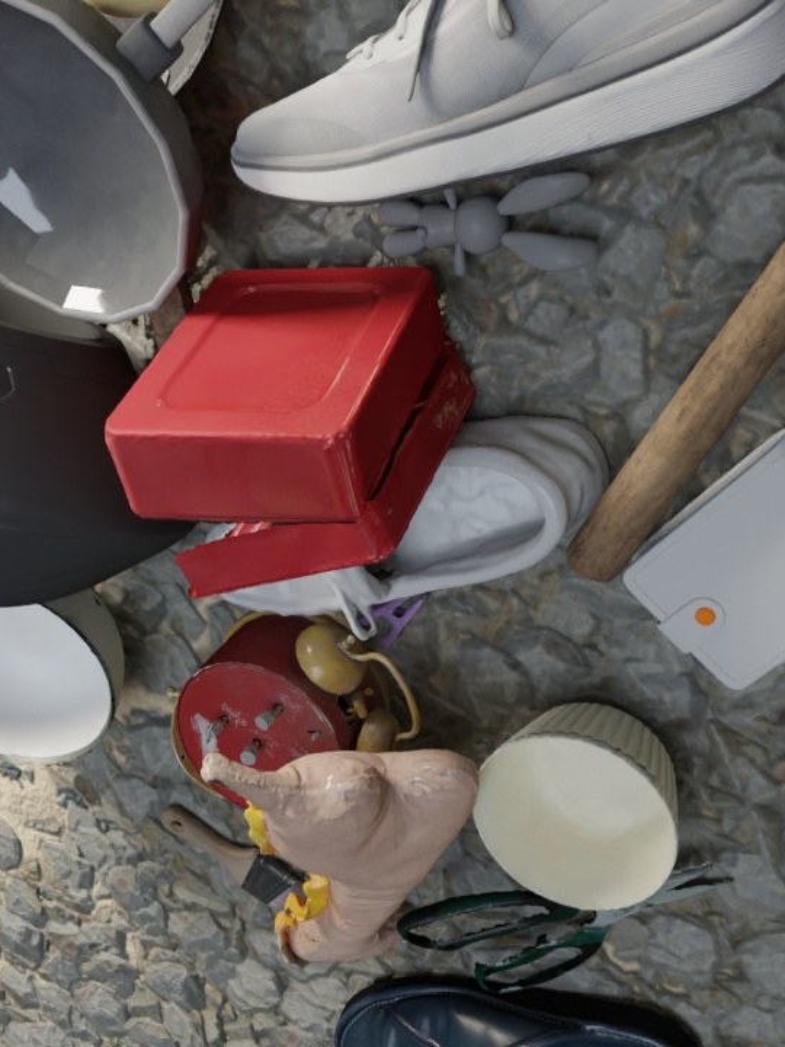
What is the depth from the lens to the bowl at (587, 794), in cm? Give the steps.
Edge pixels: (582, 702), (583, 911)
Actual size across the view ≈ 11.7 cm
Size in pixels = √((583 − 582)² + (911 − 702)²) = 209 px
Focal length ≈ 1330 px
Distance = focal length × actual size / size in pixels = 1330 × 11.7 / 209 = 74.5 cm
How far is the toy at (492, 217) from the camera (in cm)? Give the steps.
Edge pixels: (373, 216), (590, 184)
Actual size across the view ≈ 10.6 cm
Size in pixels = √((590 − 373)² + (216 − 184)²) = 219 px
Distance = focal length × actual size / size in pixels = 1330 × 10.6 / 219 = 64.4 cm
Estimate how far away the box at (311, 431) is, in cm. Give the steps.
Edge pixels: (104, 426), (460, 426)
Actual size across the view ≈ 17.3 cm
Size in pixels = 460 − 104 = 356 px
Distance = focal length × actual size / size in pixels = 1330 × 17.3 / 356 = 64.6 cm
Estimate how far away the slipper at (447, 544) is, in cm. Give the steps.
Edge pixels: (286, 616), (570, 419)
Actual size across the view ≈ 18.8 cm
Size in pixels = √((570 − 286)² + (616 − 419)²) = 346 px
Distance = focal length × actual size / size in pixels = 1330 × 18.8 / 346 = 72.3 cm
